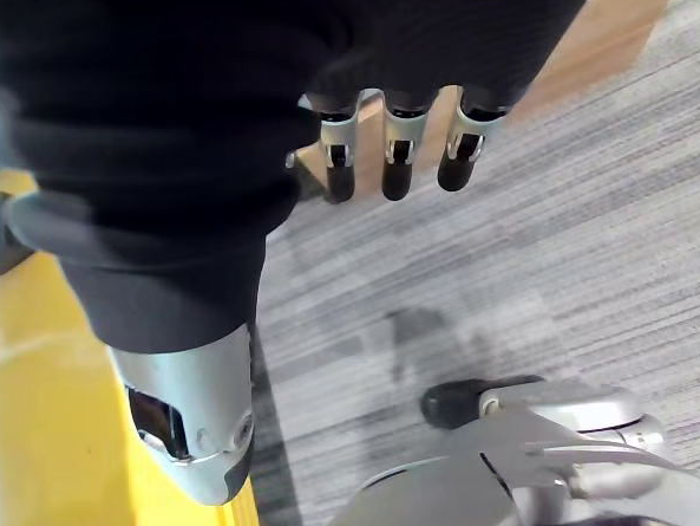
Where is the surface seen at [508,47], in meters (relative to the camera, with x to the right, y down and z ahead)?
(0.030, -0.041, 0.071)

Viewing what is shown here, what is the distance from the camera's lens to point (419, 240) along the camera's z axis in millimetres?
620

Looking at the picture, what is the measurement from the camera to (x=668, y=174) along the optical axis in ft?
1.696

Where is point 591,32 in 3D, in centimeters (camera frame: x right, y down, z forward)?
(32.7, -31.1, 49.5)

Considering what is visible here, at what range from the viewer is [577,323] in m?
0.516

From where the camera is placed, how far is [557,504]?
0.101 metres

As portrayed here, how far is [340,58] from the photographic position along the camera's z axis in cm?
6.1

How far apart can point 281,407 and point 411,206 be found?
0.431 metres

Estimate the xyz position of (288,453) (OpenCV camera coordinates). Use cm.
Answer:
(-10.9, 33.5, 61.9)

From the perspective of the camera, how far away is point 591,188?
54.7 centimetres

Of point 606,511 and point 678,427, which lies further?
point 678,427

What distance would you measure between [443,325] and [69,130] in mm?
578

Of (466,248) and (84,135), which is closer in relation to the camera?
(84,135)

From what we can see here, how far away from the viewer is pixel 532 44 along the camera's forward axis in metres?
0.071

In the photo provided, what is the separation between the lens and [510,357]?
534mm

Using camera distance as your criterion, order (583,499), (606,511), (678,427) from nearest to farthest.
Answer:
1. (583,499)
2. (606,511)
3. (678,427)

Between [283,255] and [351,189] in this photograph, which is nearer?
[351,189]

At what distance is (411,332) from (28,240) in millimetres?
576

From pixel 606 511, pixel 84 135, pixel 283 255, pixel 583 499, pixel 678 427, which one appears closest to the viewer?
pixel 84 135

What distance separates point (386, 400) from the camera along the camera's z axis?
581 millimetres

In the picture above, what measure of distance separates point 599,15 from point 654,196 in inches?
10.04

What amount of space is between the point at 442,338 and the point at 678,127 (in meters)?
0.459

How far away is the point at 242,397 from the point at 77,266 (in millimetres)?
36
